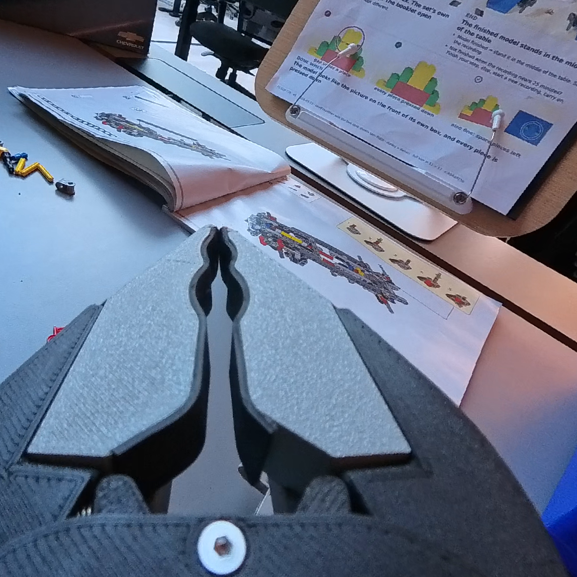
farther object (point (x=428, y=81) | point (x=299, y=267))	point (x=428, y=81)
point (x=248, y=326) camera depth (mm)	91
camera range to point (x=328, y=288) (mm)	346
